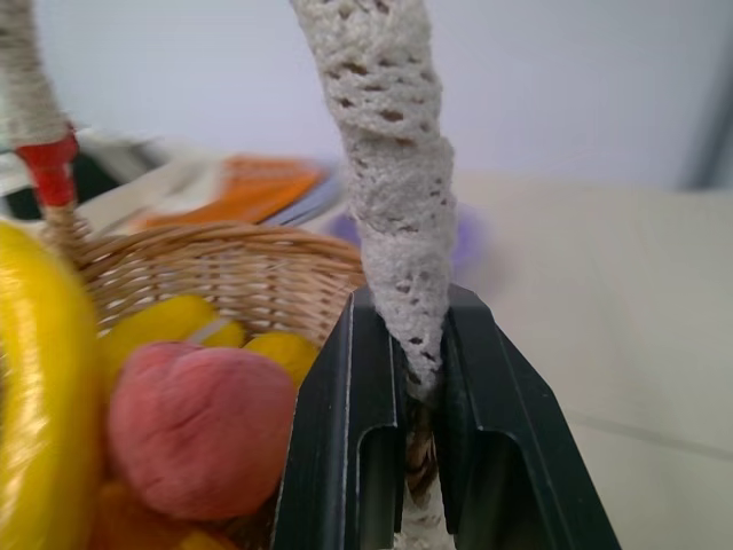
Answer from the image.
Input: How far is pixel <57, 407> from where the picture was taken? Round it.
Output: 13 cm
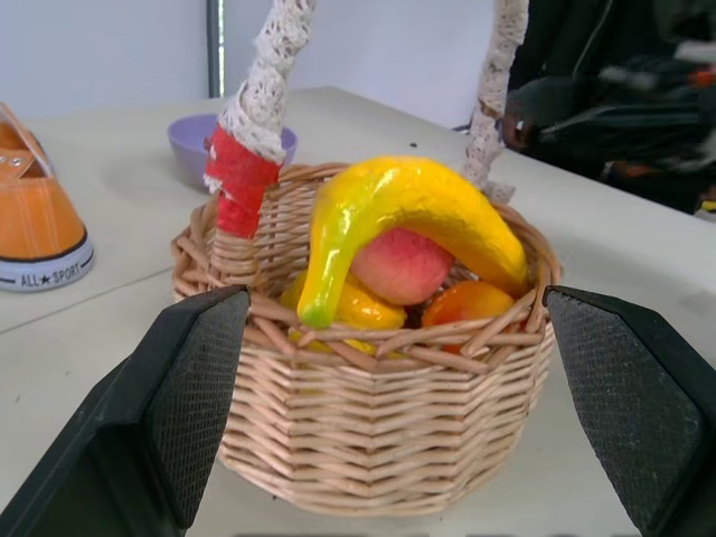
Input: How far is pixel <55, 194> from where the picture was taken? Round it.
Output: 28 cm
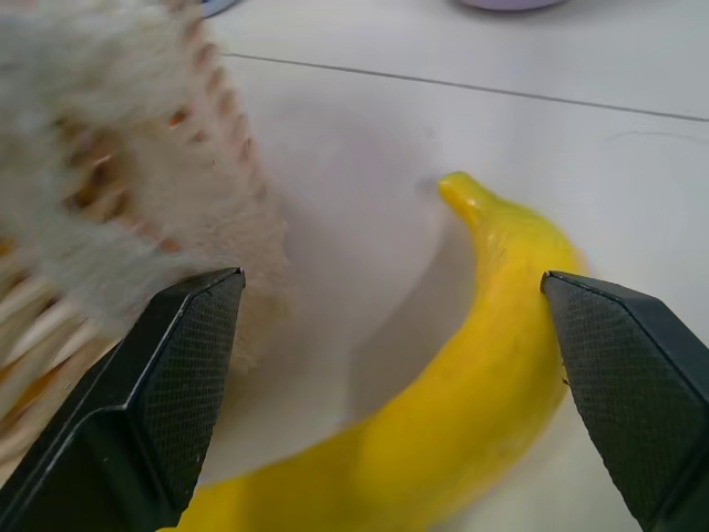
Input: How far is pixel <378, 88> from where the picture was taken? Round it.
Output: 22 cm
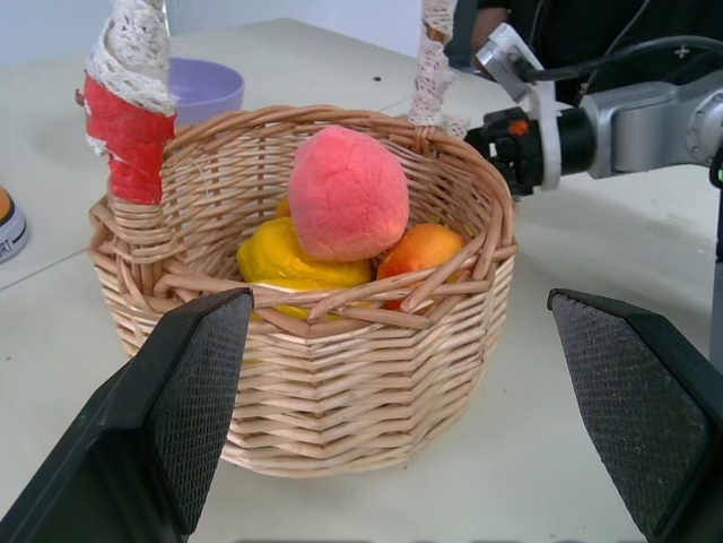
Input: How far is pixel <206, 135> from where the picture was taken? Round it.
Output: 26 cm
